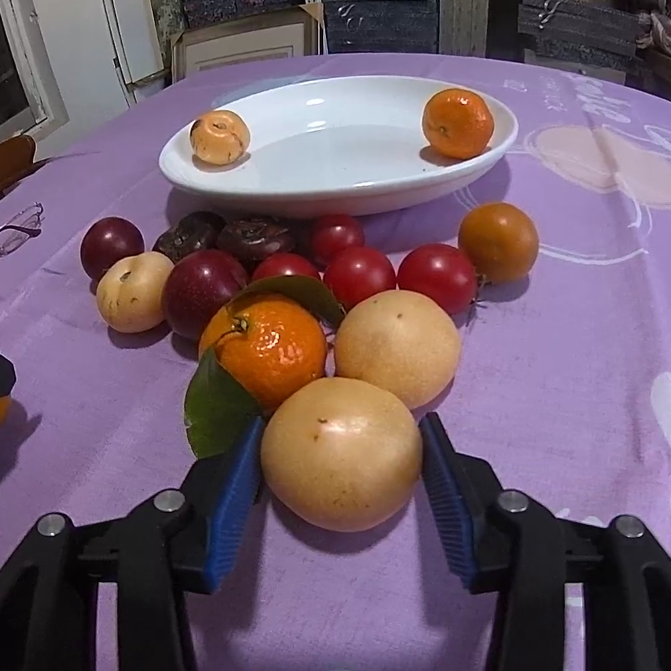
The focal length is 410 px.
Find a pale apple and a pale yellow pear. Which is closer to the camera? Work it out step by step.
Pale apple: pixel (134, 291), depth ~ 17.2 cm
Pale yellow pear: pixel (341, 454), depth ~ 10.0 cm
Depths: 10.0 < 17.2
Answer: pale yellow pear
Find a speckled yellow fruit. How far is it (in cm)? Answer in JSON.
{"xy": [222, 137], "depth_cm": 27.3}
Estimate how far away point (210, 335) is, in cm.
13.6
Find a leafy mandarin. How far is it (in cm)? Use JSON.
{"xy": [270, 351], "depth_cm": 13.0}
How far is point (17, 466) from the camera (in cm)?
14.3
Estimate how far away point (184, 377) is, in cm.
17.0
